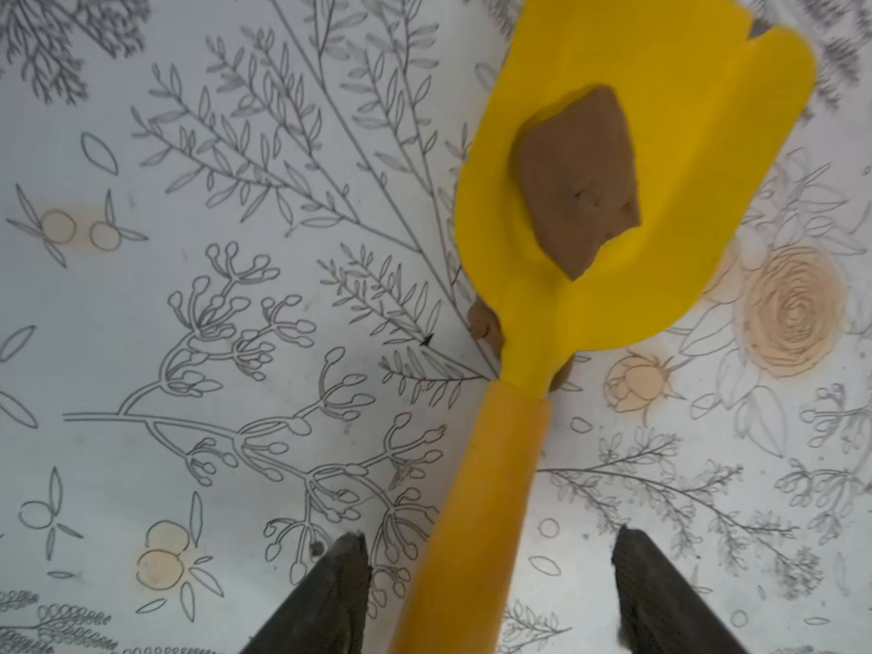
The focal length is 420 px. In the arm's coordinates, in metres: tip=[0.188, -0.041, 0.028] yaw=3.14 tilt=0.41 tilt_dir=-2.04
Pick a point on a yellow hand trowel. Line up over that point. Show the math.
Yellow hand trowel: at (627, 24)
Where the gripper would land: (485, 549)
Offset right in the picture: about 0.035 m
Offset up in the picture: about 0.112 m
Picture right, in the arm's axes = (cos(yaw), sin(yaw)) = (cos(3.14), sin(3.14)) = (-1.000, 0.002)
Picture up, in the arm's axes = (-sin(yaw), cos(yaw)) = (-0.002, -1.000)
Move = offset right * picture right + offset up * picture up = 0.035 * (-1.000, 0.002) + 0.112 * (-0.002, -1.000) = (-0.035, -0.112) m
Target = tip + move = (0.188, -0.041) + (-0.035, -0.112) = (0.153, -0.153) m
Distance to move = sqrt((-0.035)^2 + (-0.112)^2) = 0.117 m
Lined up before moving (within 0.02 m)? 0.117 >= 0.02, so no
